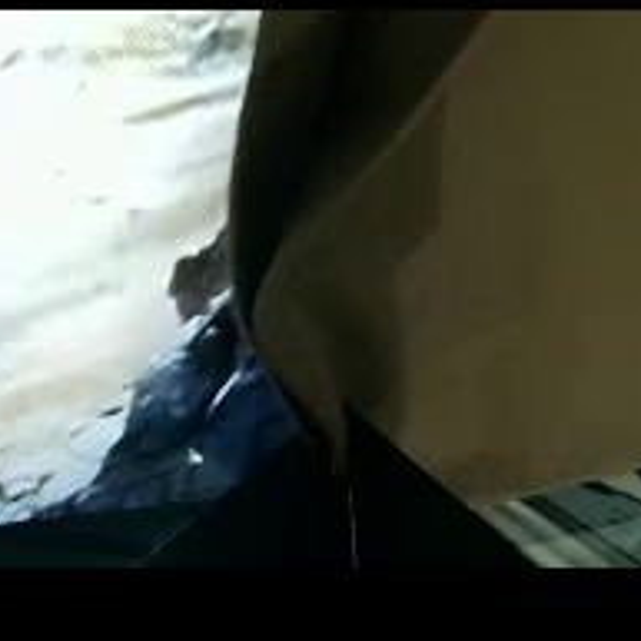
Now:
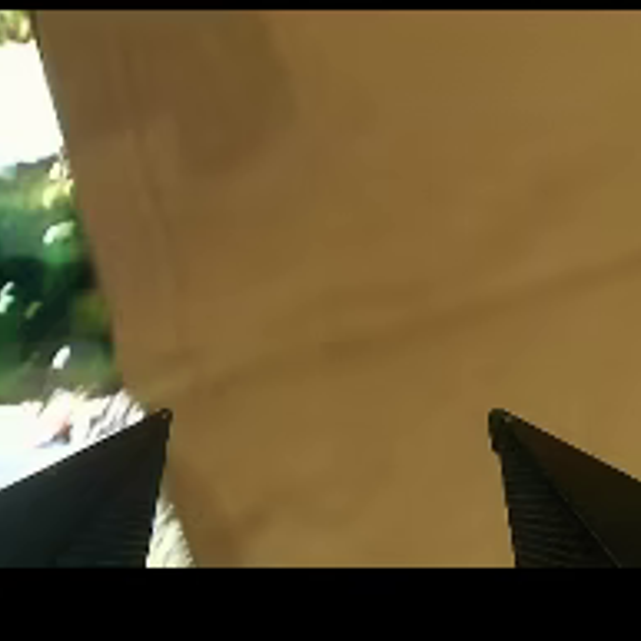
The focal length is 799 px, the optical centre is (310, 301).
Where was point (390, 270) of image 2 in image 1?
out of view
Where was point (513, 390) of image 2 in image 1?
out of view
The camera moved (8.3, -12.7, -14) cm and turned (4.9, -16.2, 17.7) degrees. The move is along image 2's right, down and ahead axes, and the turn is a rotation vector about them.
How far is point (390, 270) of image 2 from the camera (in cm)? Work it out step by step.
Same point in image 1: out of view, so can't triangulate
Estimated depth ≈ 29.2 cm
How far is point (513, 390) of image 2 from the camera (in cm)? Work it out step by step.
Same point in image 1: out of view, so can't triangulate
Estimated depth ≈ 32.4 cm
